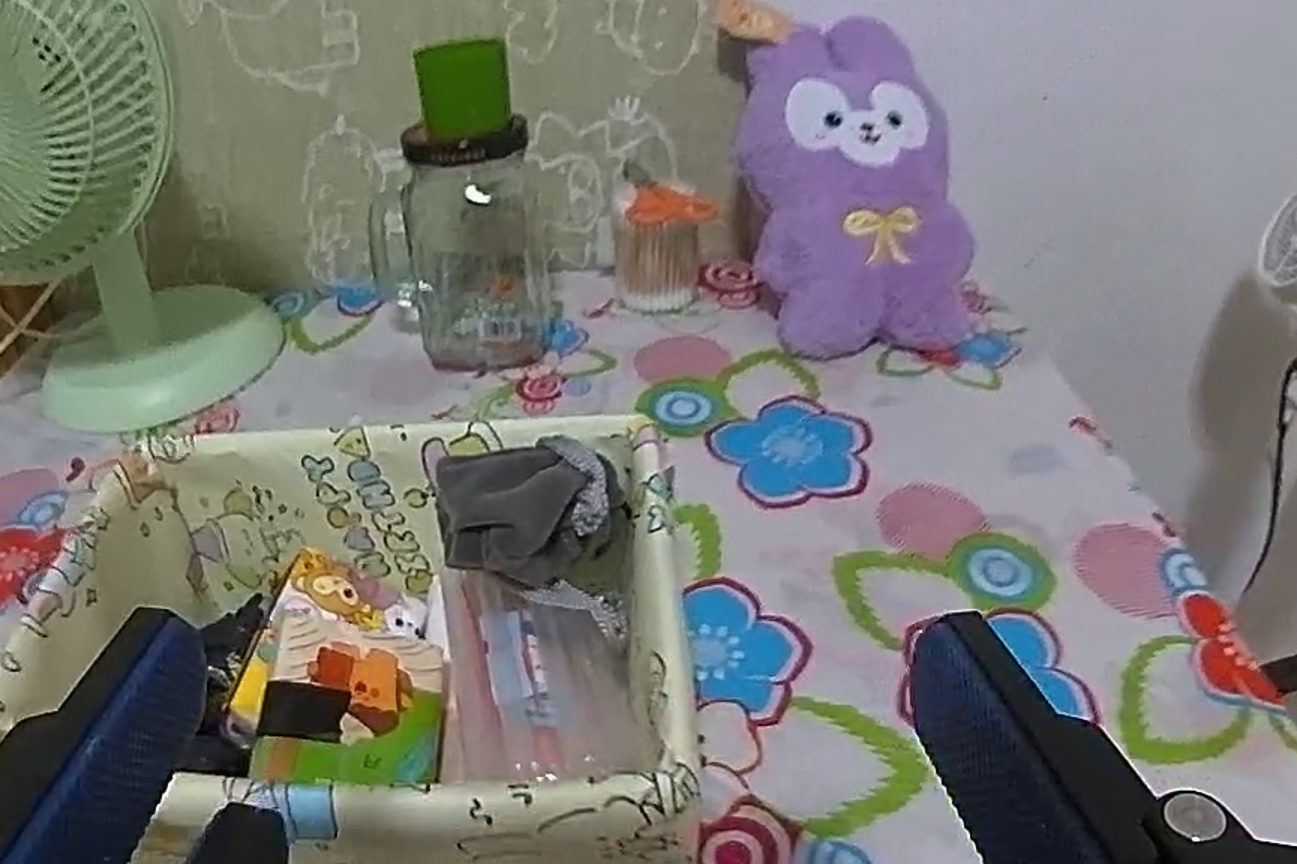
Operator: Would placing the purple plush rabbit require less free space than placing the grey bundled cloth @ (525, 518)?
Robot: no
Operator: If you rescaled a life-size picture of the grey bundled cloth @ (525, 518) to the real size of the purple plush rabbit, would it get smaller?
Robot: no
